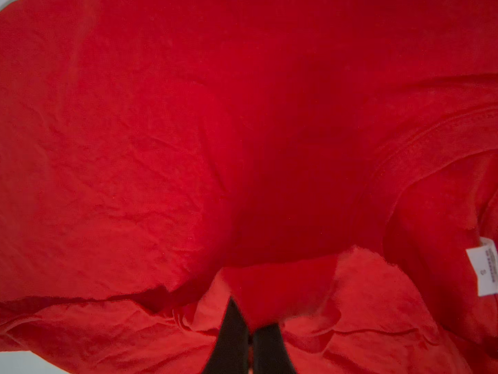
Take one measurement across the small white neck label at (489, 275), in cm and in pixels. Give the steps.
True size ≈ 2.9 cm
Edges: (481, 246), (494, 294)
Size in the image = sqrt((494 - 481)^2 + (294 - 246)^2) = 50 px
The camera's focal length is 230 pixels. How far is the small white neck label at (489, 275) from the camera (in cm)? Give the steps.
Depth = focal length * true size / size in the image = 230 * 2.9 / 50 = 13.3 cm
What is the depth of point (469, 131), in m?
0.130
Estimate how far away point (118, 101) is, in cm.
18.8
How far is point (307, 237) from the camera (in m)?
0.172
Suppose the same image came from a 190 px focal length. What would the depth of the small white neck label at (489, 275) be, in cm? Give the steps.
Depth = focal length * true size / size in the image = 190 * 2.9 / 50 = 11.0 cm
